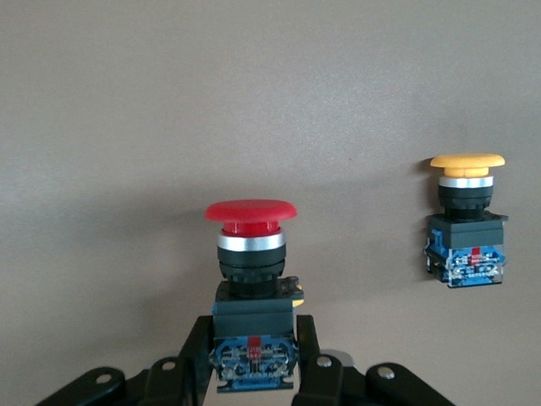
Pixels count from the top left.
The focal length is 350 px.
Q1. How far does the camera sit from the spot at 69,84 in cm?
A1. 21 centimeters.

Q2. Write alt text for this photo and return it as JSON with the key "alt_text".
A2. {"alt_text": "A black gripper around a red-capped push button, with a yellow-capped push button to the right on a plain grey surface"}

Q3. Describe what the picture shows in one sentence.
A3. Two mushroom-style push buttons, one with a red cap between black gripper fingers and one with a yellow cap off to the right, are seen against a plain grey surface.

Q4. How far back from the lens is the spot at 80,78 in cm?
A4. 21 centimeters.

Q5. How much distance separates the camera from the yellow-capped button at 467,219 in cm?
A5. 20 centimeters.

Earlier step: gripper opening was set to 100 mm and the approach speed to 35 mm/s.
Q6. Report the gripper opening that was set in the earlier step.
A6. 100 mm

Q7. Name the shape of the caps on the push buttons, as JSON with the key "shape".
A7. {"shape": "mushroom-shaped"}

